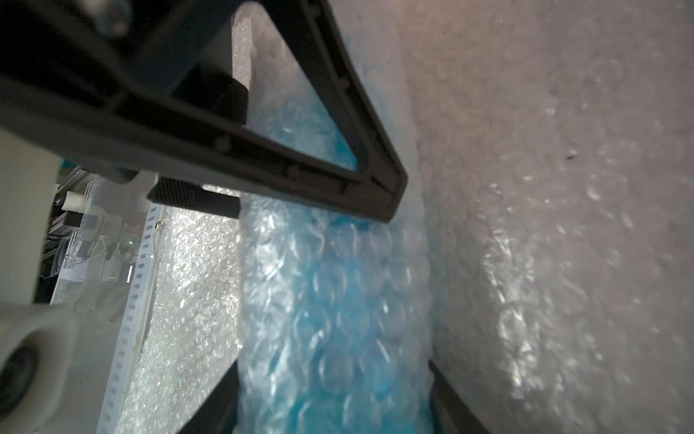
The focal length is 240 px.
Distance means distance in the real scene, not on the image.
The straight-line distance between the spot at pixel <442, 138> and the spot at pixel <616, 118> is 5.7 centimetres.
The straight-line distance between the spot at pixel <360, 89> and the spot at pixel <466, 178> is 6.8 centimetres.
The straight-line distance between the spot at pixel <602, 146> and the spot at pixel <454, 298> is 7.2 centimetres.
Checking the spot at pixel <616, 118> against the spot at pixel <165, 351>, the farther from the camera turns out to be the spot at pixel <165, 351>.
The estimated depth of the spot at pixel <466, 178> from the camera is 10.7 centimetres.
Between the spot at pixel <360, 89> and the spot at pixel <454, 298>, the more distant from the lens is the spot at pixel <454, 298>.
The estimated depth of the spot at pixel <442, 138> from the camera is 11.7 centimetres.
